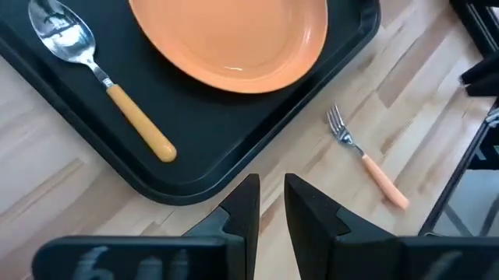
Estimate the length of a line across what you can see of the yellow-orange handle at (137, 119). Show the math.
Actual size ~ 9.8 cm
Edge pixels: (110, 88), (173, 160)
Size in pixels = sqrt((173 - 110)**2 + (160 - 88)**2) = 96 px
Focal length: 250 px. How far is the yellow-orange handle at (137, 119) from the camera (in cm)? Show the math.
Distance from the camera = focal length * actual size / size in pixels = 250 * 9.8 / 96 = 25.5 cm
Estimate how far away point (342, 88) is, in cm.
38.7
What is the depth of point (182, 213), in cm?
28.1
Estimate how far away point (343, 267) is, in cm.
5.5
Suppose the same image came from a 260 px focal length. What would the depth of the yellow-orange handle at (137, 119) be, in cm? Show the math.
Distance from the camera = focal length * actual size / size in pixels = 260 * 9.8 / 96 = 26.5 cm
